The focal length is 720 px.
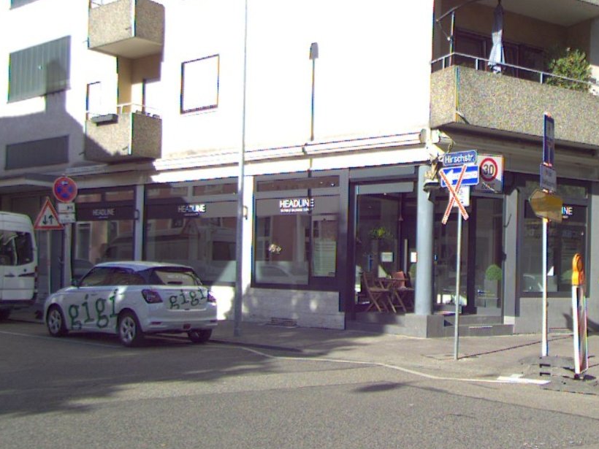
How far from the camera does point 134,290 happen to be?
42.4 feet

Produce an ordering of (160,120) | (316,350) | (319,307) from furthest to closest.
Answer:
(160,120)
(319,307)
(316,350)

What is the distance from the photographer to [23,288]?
18.4m

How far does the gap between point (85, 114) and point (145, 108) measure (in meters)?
2.28

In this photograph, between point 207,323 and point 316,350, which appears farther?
point 207,323

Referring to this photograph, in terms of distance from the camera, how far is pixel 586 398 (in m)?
7.92

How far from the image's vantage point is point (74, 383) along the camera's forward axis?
9.01 m

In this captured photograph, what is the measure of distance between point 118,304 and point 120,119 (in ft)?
25.2

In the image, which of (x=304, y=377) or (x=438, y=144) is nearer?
(x=304, y=377)

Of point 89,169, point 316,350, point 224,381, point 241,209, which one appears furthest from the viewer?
point 89,169

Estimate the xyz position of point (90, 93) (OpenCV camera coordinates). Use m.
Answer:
(-6.14, -3.73, 22.31)

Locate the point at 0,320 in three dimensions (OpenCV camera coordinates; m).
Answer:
(-7.18, 2.26, 18.09)

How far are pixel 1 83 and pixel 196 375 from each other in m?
19.4

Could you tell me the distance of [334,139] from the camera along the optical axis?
15722 millimetres

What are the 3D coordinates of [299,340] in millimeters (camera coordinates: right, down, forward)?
(13, 2138, 13762)

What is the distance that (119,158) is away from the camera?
21019 mm

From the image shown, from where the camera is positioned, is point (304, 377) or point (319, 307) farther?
point (319, 307)

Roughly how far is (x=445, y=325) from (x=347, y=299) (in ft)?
7.65

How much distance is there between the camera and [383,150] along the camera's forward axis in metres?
15.0

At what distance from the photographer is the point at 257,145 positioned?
17.6 meters

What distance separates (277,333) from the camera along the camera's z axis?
47.3 ft

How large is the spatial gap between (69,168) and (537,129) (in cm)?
1409

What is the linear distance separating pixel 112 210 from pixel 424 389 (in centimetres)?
1484
